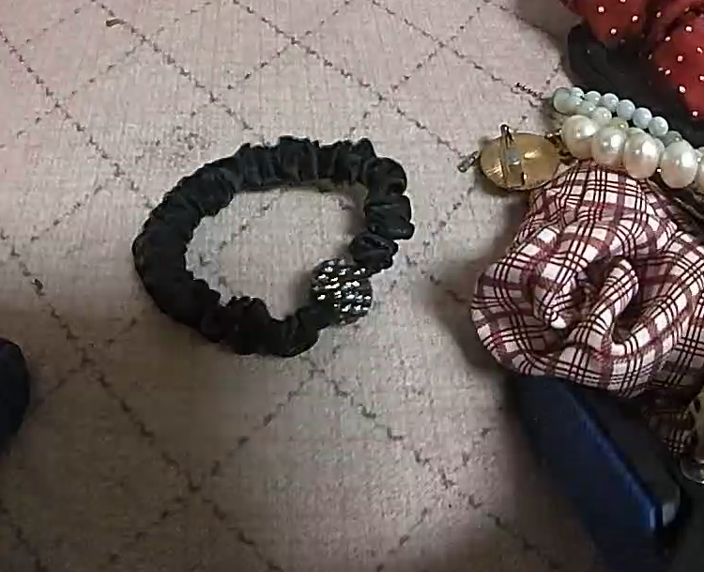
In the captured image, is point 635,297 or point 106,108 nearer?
point 635,297

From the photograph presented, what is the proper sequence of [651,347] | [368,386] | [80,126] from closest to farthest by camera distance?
1. [651,347]
2. [368,386]
3. [80,126]

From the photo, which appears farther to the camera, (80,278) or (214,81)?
(214,81)

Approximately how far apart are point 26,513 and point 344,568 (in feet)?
0.196

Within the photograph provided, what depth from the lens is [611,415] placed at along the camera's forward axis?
0.288 ft

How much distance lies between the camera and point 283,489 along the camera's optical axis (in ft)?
0.335

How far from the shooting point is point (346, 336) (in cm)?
11.9

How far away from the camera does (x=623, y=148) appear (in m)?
0.119

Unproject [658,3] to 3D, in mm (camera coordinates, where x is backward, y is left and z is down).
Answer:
(-144, -97, -80)

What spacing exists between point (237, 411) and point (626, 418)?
0.230ft

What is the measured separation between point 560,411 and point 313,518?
0.154 ft

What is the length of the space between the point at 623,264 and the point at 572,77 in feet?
0.306

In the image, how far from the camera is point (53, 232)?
124 millimetres

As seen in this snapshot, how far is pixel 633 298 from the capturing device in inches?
3.80

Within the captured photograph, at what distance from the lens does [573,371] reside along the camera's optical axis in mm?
93

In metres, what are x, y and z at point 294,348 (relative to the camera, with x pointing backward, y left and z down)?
(-0.113, 0.011, 0.012)

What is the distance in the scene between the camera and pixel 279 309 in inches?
4.74

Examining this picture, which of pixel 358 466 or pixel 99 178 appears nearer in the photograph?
pixel 358 466

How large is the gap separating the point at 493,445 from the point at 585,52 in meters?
0.125

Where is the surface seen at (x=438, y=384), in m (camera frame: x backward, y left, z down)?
(-0.115, -0.018, 0.020)

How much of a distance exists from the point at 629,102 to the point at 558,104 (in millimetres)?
22

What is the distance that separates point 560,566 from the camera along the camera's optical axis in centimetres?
9.7

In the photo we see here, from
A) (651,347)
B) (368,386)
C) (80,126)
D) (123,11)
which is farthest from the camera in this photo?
(123,11)
